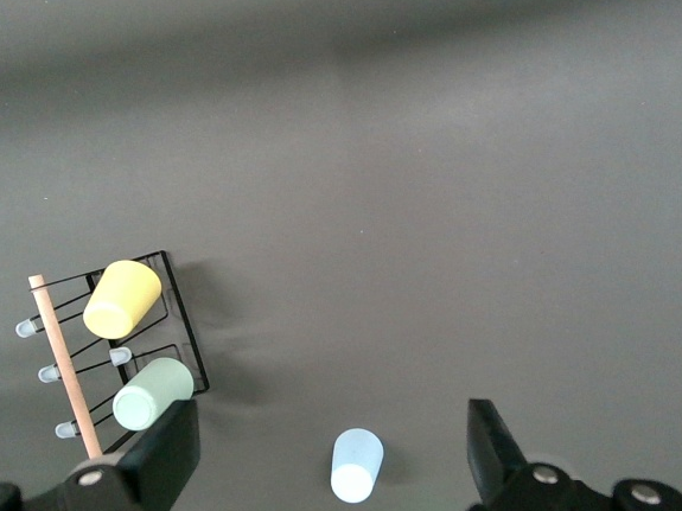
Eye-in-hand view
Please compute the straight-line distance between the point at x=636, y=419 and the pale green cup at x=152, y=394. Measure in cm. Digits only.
66.0
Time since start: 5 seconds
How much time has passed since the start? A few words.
5 seconds.
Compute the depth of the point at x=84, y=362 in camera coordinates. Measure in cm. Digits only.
74.6
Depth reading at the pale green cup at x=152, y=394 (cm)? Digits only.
56.6
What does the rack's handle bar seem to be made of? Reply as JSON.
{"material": "wood"}
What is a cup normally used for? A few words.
Holding drinks.
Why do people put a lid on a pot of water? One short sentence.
A lid traps heat so the water boils faster.
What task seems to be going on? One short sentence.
The robot seems to be placing cups on a rack.
